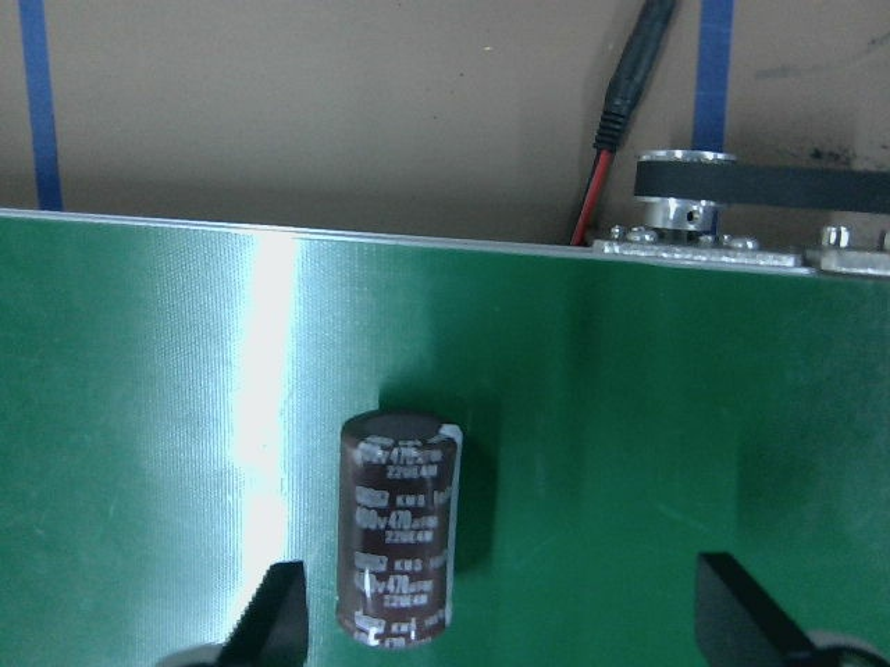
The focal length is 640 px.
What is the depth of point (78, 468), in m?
0.194
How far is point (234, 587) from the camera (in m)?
0.192
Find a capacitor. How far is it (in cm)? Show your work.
Position in the image: (399, 525)
Edge pixels: (339, 526), (454, 534)
Span in pixels = sqrt((454 - 339)**2 + (534 - 526)**2) = 115 px
Real span ~ 2.9 cm
Depth = focal length * real span / span in pixels = 640 * 2.9 / 115 = 16.1 cm
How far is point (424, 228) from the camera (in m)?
0.229
